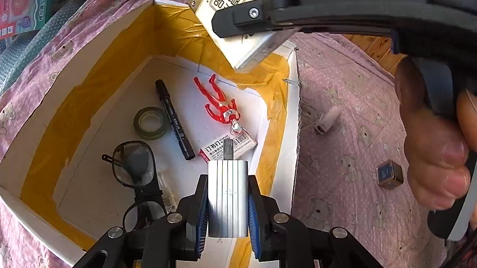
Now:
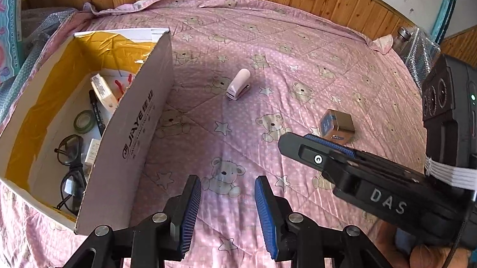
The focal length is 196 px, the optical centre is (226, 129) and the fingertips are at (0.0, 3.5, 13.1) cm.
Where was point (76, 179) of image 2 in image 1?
[148, 210]
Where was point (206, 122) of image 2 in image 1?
[302, 156]
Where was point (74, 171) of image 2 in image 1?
[149, 201]
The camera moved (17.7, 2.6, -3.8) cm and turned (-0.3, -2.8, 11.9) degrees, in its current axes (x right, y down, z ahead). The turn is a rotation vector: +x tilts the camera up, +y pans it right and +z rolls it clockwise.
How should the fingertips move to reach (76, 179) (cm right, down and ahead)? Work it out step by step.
Same point in image 1: (148, 210)
Lens distortion: too large to triangulate
Depth by eye ≈ 23.2 cm
Right of the camera ≈ -23.4 cm
Down from the camera ≈ 7.8 cm
From the fingertips = (right, down, depth) - fingertips = (-23.4, 7.8, 23.2) - (0.0, 3.5, 13.1) = (-23.4, 4.3, 10.1) cm
Would the fingertips close on that exact spot? no
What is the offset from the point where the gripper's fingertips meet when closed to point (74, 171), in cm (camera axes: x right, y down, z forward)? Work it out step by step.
Same point in image 1: (149, 201)
Lens distortion: too large to triangulate
Depth by eye ≈ 22.6 cm
Right of the camera ≈ -23.2 cm
Down from the camera ≈ 6.3 cm
From the fingertips = (right, down, depth) - fingertips = (-23.2, 6.3, 22.6) - (0.0, 3.5, 13.1) = (-23.2, 2.8, 9.5) cm
Would the fingertips close on that exact spot? no
